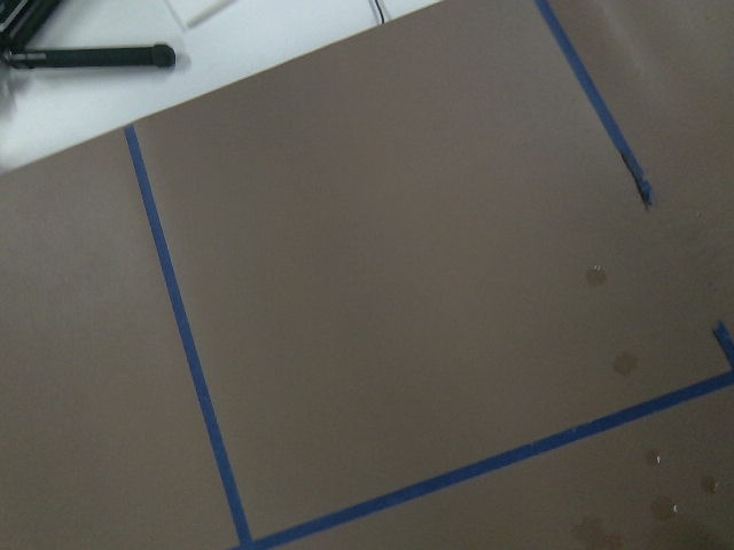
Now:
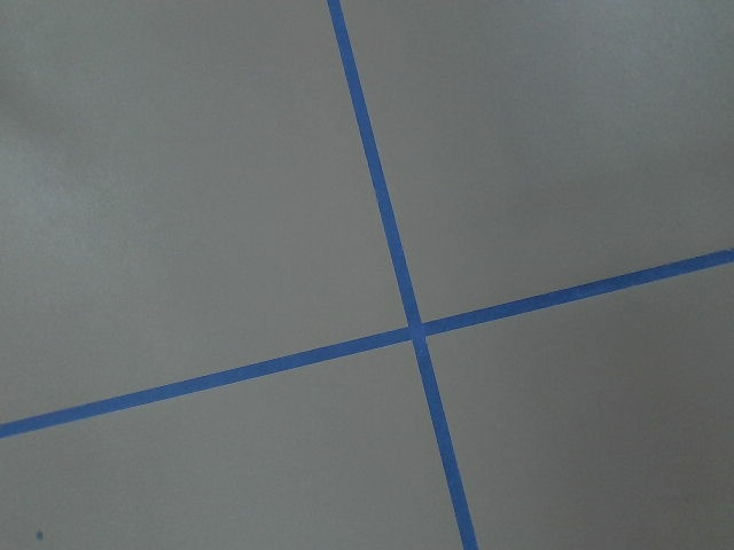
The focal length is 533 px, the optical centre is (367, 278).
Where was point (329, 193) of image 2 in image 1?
[163, 417]
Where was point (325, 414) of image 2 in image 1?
out of view
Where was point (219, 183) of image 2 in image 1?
[65, 415]
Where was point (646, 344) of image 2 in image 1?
[459, 545]
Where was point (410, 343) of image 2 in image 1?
out of view
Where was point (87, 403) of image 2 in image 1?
out of view
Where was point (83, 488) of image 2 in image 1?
out of view
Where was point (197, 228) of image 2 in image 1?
[46, 461]
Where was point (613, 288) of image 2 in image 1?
[425, 491]
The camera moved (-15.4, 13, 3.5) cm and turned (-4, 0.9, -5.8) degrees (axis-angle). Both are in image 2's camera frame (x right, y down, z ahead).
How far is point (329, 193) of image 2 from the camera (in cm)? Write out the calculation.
Match in image 1: (163, 417)
Lens distortion: small
Without the rotation = (163, 417) rotated by (4, -0.9, 5.8) degrees = (145, 357)
Shift in x = 145 − 329 = -184 px
Pixels from centre = 145 − 367 = -222 px
Depth = (focal length × move right − pixels from centre × move ahead) / shift = (533 × (-15.4) − (-222) × 3.5) / (-184) = (-8208.2 − (-777)) / (-184) = -7431.2 / (-184) = 40.4 cm
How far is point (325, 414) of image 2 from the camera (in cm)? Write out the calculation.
Match in image 1: out of view, so can't triangulate
Depth ≈ 38.2 cm
